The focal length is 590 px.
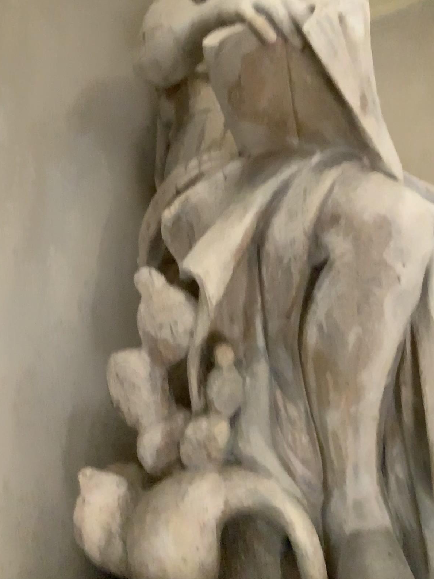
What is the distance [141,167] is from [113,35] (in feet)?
2.65

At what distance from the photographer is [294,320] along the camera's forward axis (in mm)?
1508

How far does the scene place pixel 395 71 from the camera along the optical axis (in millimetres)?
3809

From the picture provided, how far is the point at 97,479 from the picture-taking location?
154 cm

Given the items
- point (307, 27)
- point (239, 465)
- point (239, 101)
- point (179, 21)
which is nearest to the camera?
point (307, 27)

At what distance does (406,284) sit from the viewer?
4.51ft

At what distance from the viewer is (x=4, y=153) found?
1.98m

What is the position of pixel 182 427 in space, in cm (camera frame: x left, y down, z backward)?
(9, 35, -149)

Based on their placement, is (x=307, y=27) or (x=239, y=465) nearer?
(x=307, y=27)

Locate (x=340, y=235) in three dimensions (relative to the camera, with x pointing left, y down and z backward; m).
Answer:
(-0.29, -0.13, -1.39)

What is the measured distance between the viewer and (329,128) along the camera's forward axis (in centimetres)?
152

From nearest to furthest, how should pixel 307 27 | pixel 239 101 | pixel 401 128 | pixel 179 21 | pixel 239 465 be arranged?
pixel 307 27 < pixel 239 465 < pixel 239 101 < pixel 179 21 < pixel 401 128

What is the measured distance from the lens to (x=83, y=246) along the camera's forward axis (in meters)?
2.24

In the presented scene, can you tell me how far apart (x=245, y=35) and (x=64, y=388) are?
4.01ft

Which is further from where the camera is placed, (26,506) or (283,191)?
(26,506)

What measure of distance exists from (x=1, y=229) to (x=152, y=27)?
0.87 meters

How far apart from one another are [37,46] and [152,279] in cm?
136

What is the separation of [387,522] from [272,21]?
4.31 ft

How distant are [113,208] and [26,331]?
2.60 ft

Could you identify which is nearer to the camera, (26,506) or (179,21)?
(26,506)

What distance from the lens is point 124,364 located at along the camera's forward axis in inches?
61.3

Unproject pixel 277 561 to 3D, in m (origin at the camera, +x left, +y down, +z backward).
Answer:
(-0.15, 0.66, -1.46)

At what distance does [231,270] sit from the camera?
56.5 inches
